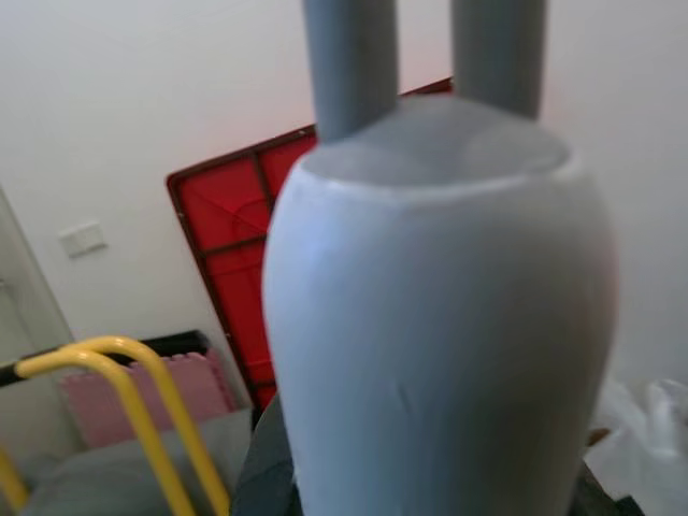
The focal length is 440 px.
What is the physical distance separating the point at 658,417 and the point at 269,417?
1025 millimetres

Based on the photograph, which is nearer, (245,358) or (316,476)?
(316,476)

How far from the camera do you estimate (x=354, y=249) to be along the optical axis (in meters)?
0.052

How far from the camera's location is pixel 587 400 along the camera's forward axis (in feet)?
0.206

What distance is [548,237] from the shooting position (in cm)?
5.3

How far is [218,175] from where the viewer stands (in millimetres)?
1008

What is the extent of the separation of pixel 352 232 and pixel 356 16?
0.111 ft

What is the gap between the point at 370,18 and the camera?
0.065 m

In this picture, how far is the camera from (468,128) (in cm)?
6.5

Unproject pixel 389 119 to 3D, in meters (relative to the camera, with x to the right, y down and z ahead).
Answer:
(0.007, -0.020, 0.068)

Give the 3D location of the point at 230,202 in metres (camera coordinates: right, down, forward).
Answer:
(-0.271, -0.112, 1.020)

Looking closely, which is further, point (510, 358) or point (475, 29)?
point (475, 29)

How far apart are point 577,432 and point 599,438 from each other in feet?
3.841

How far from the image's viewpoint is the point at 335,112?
6.9 centimetres

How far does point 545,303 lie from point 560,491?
30 millimetres

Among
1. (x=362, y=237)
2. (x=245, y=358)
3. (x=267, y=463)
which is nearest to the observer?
(x=362, y=237)

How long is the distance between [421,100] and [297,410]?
0.173ft

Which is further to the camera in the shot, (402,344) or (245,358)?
(245,358)

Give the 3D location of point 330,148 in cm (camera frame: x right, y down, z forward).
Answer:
(-0.2, -1.6, 6.7)

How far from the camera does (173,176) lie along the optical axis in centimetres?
101.4

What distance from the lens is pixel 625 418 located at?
88.6 centimetres

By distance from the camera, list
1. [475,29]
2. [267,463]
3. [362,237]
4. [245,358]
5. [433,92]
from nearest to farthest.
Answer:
1. [362,237]
2. [267,463]
3. [475,29]
4. [433,92]
5. [245,358]

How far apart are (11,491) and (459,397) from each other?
1329 millimetres
